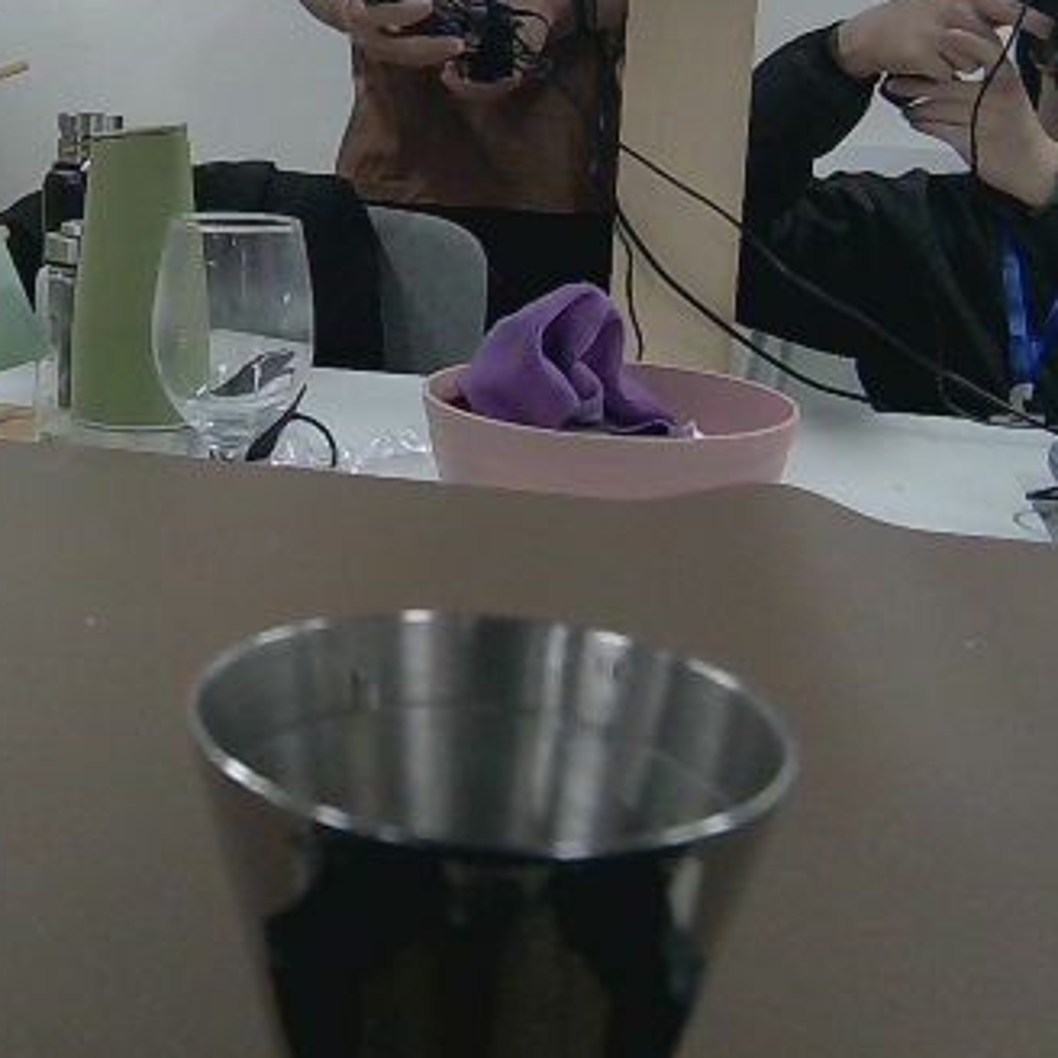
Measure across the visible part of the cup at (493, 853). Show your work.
True size ≈ 3.8 cm
Opposite edges: (224, 853), (753, 853)
Apparent size = 753 - 224 = 529 px
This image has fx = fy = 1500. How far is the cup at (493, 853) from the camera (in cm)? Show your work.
Depth = focal length × true size / apparent size = 1500 × 3.8 / 529 = 10.8 cm
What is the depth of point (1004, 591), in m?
0.487
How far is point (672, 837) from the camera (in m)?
0.100
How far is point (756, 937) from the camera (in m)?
0.291
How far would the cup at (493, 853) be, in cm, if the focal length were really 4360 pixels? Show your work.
Depth = focal length × true size / apparent size = 4360 × 3.8 / 529 = 31.3 cm
